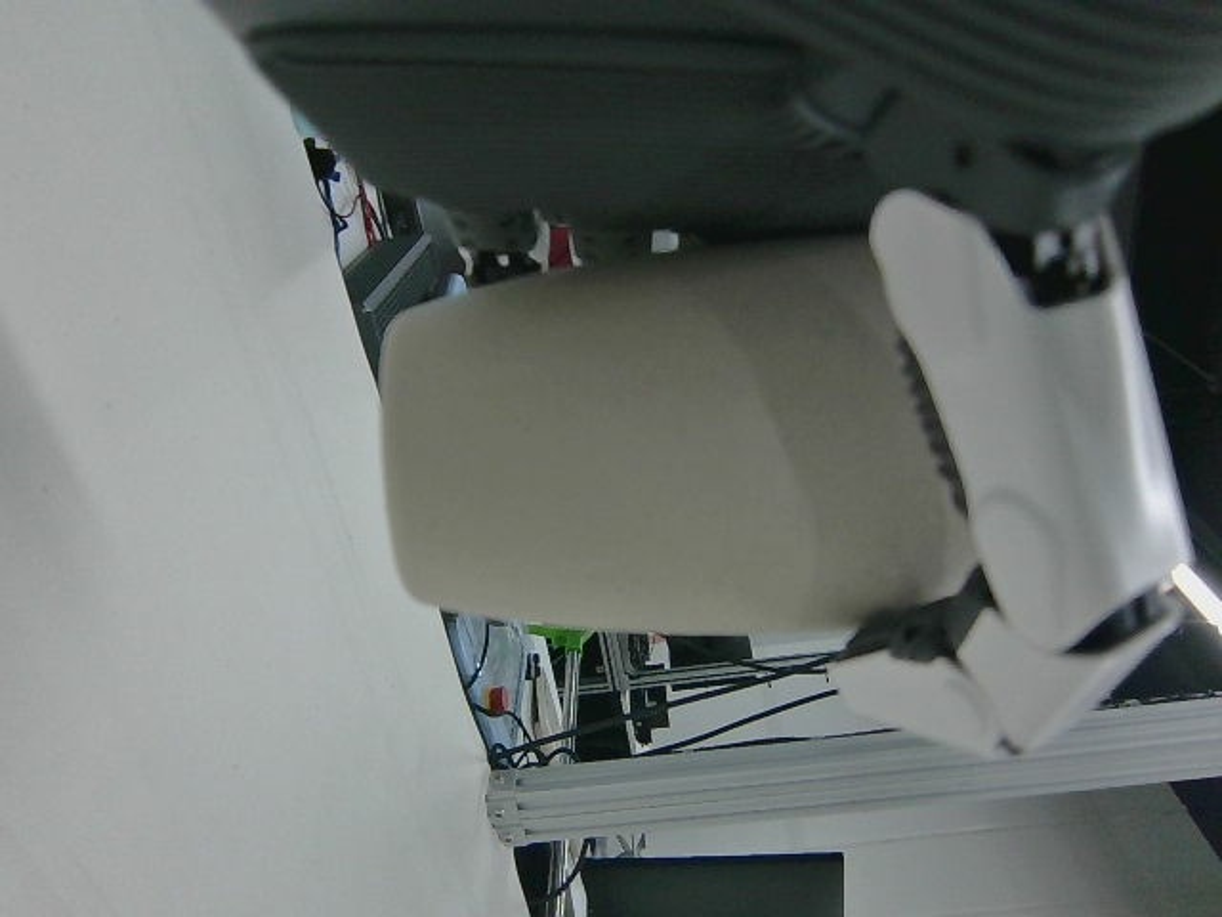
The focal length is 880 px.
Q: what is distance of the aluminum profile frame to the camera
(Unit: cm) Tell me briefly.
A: Roughly 73 cm.
